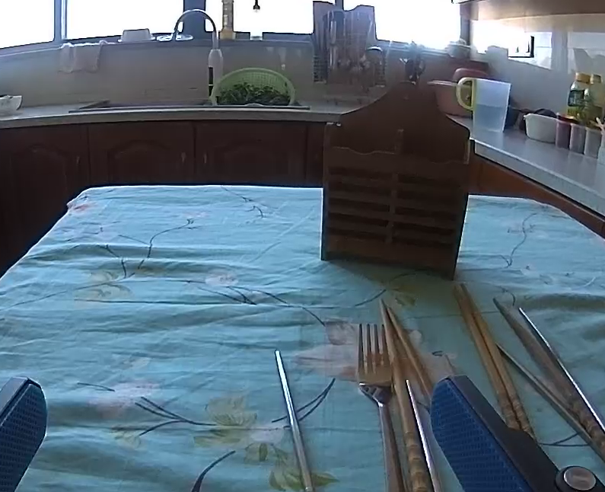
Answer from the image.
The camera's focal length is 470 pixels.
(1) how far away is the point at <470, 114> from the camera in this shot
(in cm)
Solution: roughly 163.7 centimeters
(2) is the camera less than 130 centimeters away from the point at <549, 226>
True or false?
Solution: true
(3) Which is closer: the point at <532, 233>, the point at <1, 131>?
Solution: the point at <532, 233>
